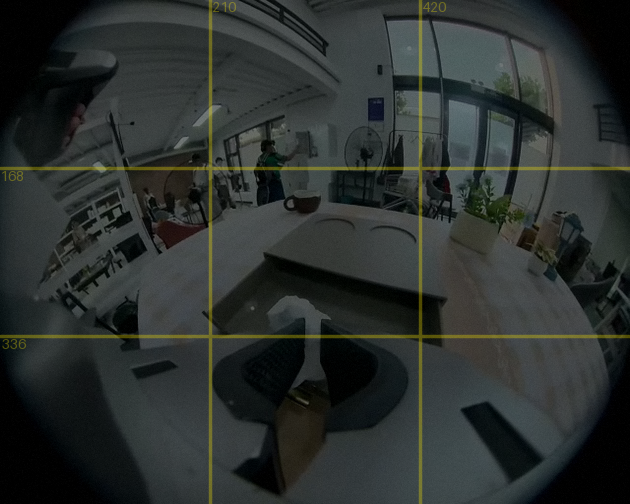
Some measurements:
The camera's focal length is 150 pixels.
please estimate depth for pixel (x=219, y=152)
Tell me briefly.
It's 4.88 metres away.
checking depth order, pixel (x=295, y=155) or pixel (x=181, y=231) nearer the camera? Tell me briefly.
Going with pixel (x=181, y=231).
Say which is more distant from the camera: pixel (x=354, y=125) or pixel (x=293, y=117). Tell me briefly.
Pixel (x=293, y=117) is the farther one.
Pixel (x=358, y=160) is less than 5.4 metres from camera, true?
yep
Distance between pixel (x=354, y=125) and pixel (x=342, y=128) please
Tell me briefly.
It's about 0.27 metres.
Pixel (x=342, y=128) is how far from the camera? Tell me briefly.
About 2.63 metres from the camera.
